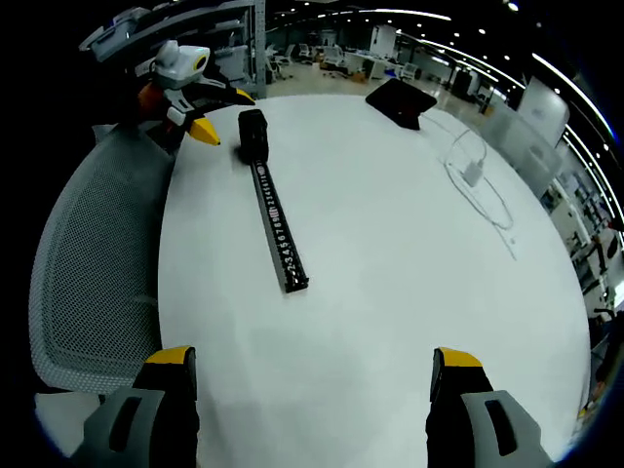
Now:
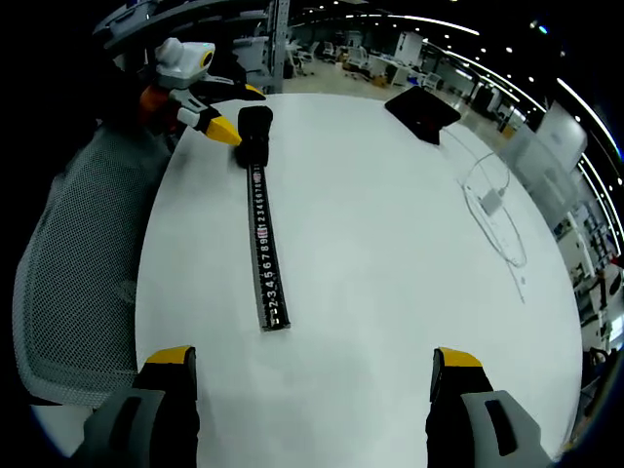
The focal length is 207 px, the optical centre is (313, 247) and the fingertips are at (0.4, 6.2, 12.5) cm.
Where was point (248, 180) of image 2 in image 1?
[253, 174]
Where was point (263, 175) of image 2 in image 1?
[266, 168]
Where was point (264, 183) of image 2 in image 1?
[269, 175]
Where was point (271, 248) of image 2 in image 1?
[285, 230]
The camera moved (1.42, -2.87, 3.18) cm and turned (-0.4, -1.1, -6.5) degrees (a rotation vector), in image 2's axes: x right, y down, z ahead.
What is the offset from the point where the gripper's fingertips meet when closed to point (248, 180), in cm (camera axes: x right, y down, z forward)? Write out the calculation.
Same point in image 1: (253, 174)
Lens distortion: small
Corrected for the turn = (253, 174) rotated by (0.4, 1.1, 6.5) degrees = (266, 167)
Parallax in x = 266 - 248 = 18 px
Pixels from centre = 266 - 313 = -47 px
Depth = (focal length * move right - pixels from centre * move ahead) / parallax = (207 * 1.42 - (-47) * 3.18) / 18 = (293.94 - (-149.46)) / 18 = 443.4 / 18 = 24.6 cm
Right of the camera: about -8.4 cm
Down from the camera: about -8.5 cm
From the fingertips = (right, down, depth) - fingertips = (-8.4, -8.5, 24.6) - (0.4, 6.2, 12.5) = (-8.8, -14.7, 12.1) cm
Between the fingers? no
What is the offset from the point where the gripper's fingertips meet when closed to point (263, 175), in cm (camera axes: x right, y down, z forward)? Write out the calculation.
Same point in image 1: (266, 168)
Lens distortion: small
Corrected for the turn = (266, 168) rotated by (0.4, 1.1, 6.5) degrees = (279, 162)
Parallax in x = 279 - 263 = 16 px
Pixels from centre = 279 - 313 = -34 px
Depth = (focal length * move right - pixels from centre * move ahead) / parallax = (207 * 1.42 - (-34) * 3.18) / 16 = (293.94 - (-108.12)) / 16 = 402.06 / 16 = 25.1 cm
Right of the camera: about -6.4 cm
Down from the camera: about -9.4 cm
From the fingertips = (right, down, depth) - fingertips = (-6.4, -9.4, 25.1) - (0.4, 6.2, 12.5) = (-6.8, -15.6, 12.6) cm
Between the fingers? no
